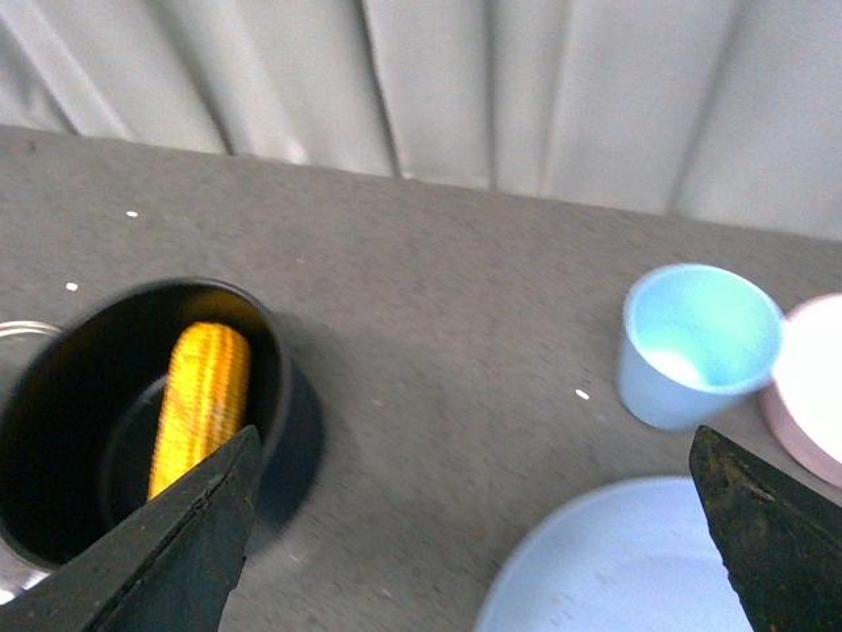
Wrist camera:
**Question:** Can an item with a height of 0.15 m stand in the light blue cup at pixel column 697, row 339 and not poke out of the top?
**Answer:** no

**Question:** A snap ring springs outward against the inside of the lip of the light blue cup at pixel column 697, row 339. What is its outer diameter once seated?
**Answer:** 0.07 m

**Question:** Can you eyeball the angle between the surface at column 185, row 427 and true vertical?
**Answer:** 80 deg

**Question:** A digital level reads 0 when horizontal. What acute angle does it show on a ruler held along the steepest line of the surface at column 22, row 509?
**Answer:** 83 deg

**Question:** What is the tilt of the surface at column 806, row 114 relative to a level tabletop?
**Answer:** 90 deg

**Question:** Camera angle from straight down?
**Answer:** 34 deg

